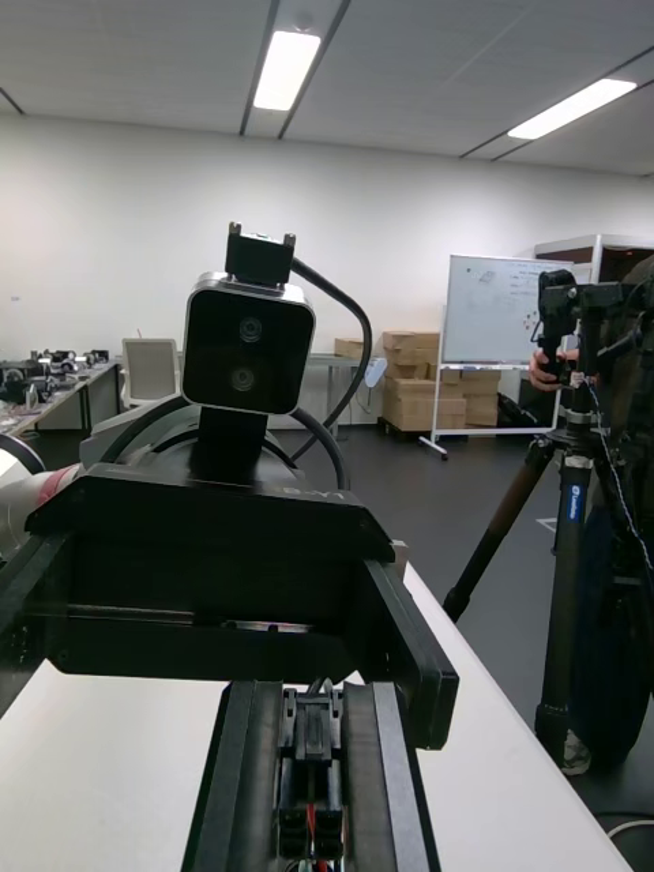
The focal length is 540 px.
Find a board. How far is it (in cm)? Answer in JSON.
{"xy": [487, 309], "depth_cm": 482.1}
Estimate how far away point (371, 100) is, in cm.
417.3
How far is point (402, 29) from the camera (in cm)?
324.5
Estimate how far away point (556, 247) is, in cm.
543.0
